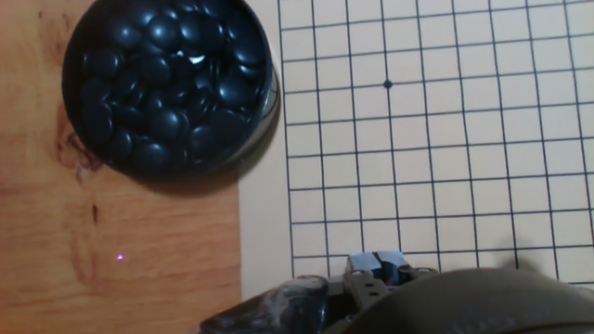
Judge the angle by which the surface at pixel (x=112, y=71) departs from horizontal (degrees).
5 deg.
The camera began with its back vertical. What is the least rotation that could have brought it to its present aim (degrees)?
81 deg.
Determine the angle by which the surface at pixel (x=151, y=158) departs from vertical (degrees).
84 deg.
